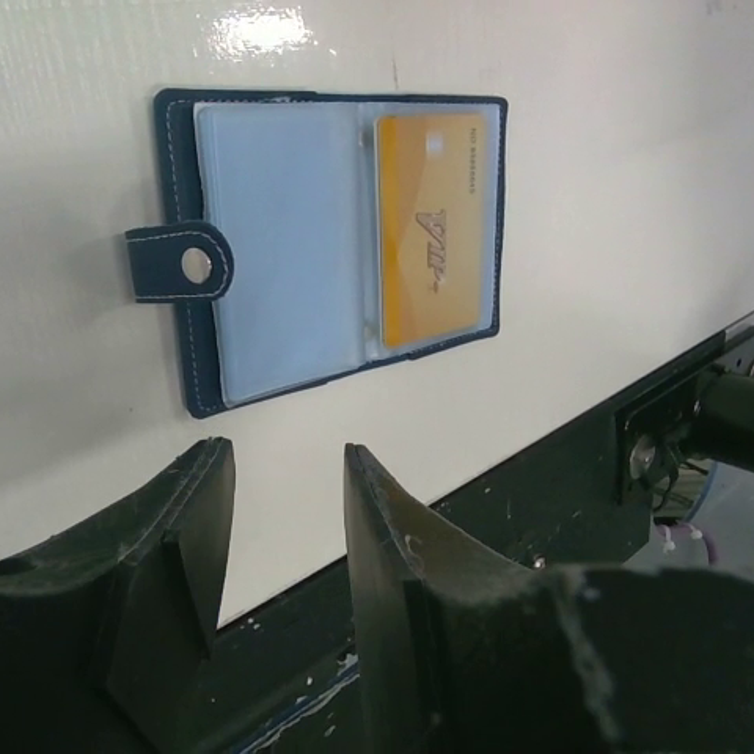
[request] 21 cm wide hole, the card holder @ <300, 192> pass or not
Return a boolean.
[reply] true
